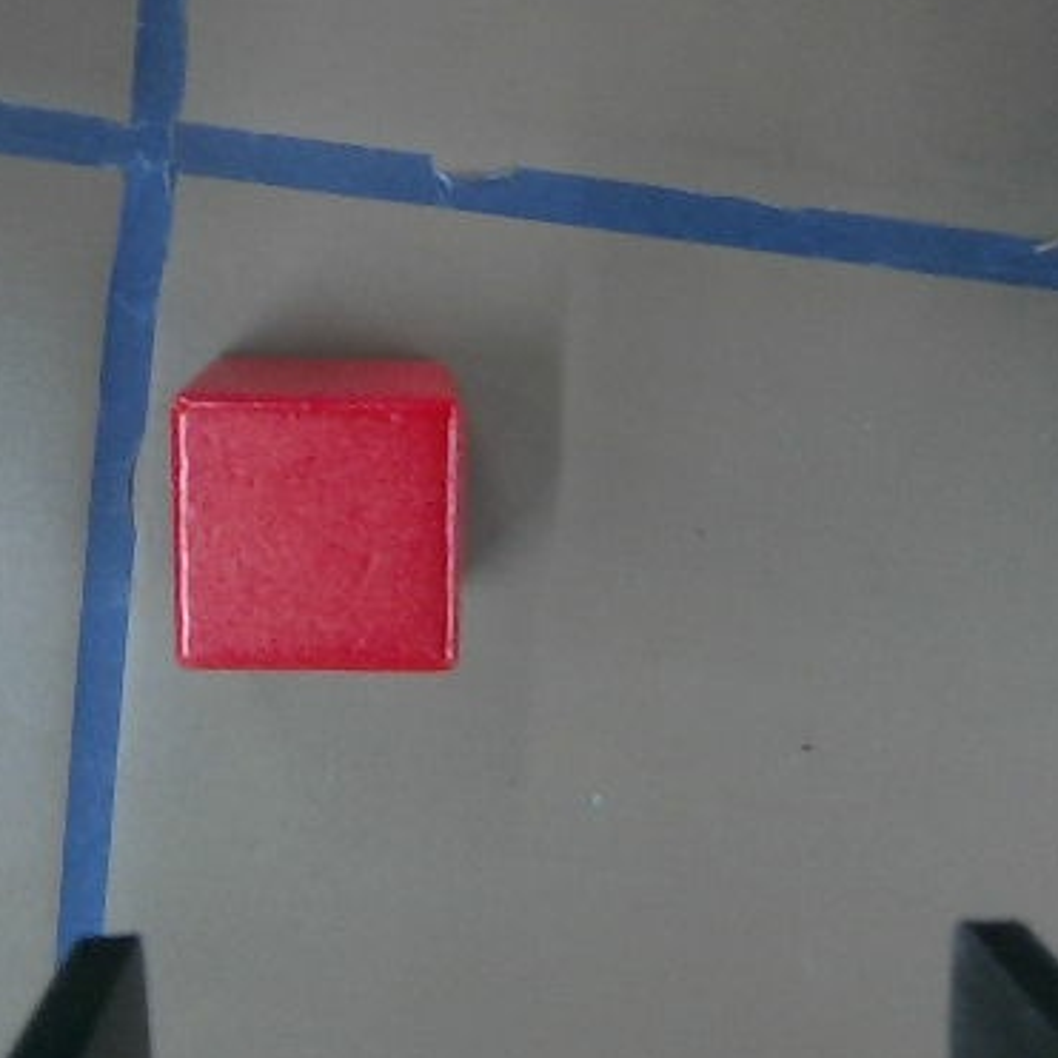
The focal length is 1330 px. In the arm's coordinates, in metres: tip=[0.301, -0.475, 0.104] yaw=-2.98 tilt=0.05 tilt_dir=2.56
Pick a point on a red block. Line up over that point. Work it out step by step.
Red block: pixel (312, 466)
Where the gripper would land: (478, 663)
Gap right in the image ≈ -0.030 m
Gap up in the image ≈ 0.051 m
Image right, in the arm's axes = (cos(yaw), sin(yaw)) = (cos(-2.98), sin(-2.98)) = (-0.987, -0.161)
Image up, in the arm's axes = (-sin(yaw), cos(yaw)) = (0.161, -0.987)
Move = gap right × image right + gap up × image up = -0.030 × (-0.987, -0.161) + 0.051 × (0.161, -0.987) = (0.038, -0.046) m
New position = tip + move = (0.301, -0.475) + (0.038, -0.046) = (0.339, -0.521) m
Distance to move = √(0.038² + (-0.046)²) = 0.060 m
Already lined up (within 0.02 m)? 0.060 ≥ 0.02, so no
